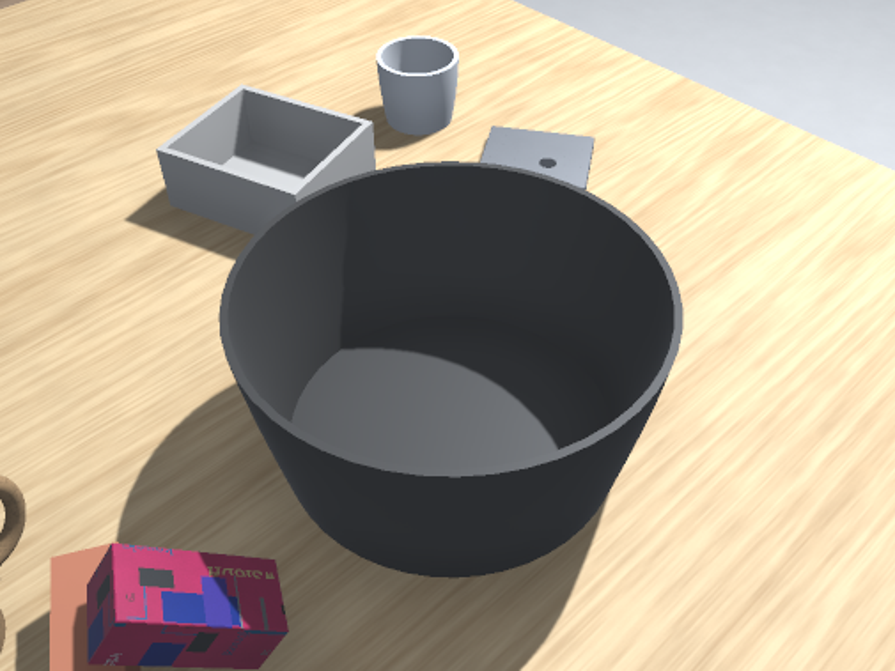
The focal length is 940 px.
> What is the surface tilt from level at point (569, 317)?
Approx. 79 degrees
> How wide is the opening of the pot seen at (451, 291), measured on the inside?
Approx. 23.0 cm
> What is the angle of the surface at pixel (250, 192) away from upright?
Approx. 0 degrees
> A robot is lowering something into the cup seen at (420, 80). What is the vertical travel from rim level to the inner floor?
Approx. 5.5 cm
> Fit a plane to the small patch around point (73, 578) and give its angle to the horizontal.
Approx. 0 degrees
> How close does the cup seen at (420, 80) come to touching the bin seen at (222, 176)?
Approx. 6.1 cm
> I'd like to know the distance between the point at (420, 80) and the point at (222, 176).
Approx. 18.5 cm
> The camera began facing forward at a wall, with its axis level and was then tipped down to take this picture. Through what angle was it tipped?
Approx. 45 degrees
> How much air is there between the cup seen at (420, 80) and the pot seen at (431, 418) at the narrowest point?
Approx. 20.6 cm
